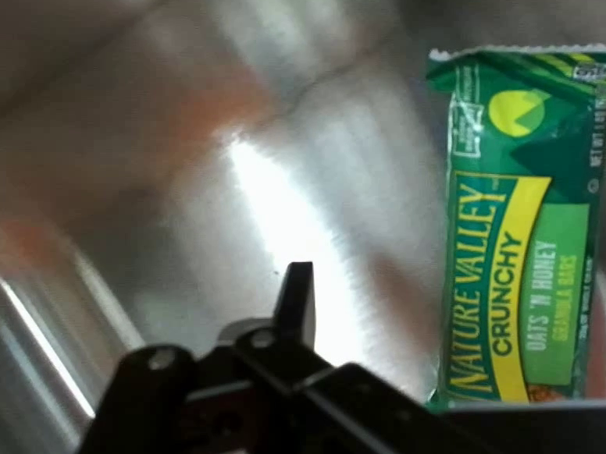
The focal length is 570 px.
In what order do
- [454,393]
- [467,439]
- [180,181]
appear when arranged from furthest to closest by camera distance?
[180,181], [454,393], [467,439]

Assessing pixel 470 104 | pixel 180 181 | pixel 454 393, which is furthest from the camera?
pixel 180 181

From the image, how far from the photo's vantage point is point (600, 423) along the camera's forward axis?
0.086 metres

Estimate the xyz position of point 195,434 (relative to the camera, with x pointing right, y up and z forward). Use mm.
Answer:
(-19, -38, 109)

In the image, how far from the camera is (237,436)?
0.111 meters

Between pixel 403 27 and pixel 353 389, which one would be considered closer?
pixel 353 389

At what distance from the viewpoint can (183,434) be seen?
10.7 cm

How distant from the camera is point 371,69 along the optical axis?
166mm

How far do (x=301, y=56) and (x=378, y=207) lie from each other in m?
0.051

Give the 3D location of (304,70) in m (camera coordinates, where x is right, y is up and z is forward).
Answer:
(0.001, 0.047, 0.171)

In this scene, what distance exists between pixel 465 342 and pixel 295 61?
96 millimetres

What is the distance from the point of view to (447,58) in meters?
0.143

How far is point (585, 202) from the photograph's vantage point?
0.458 feet

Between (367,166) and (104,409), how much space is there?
0.103 meters

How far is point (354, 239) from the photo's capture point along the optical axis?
18.1cm

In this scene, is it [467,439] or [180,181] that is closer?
[467,439]

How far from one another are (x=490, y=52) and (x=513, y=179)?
0.108ft

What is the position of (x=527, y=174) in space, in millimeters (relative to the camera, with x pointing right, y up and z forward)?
(58, 14, 141)

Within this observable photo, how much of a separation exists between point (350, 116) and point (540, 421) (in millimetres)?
108

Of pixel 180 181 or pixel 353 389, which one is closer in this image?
pixel 353 389

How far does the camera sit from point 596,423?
86 mm

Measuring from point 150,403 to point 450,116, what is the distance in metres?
0.102

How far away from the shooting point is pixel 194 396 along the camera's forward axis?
10.8 centimetres
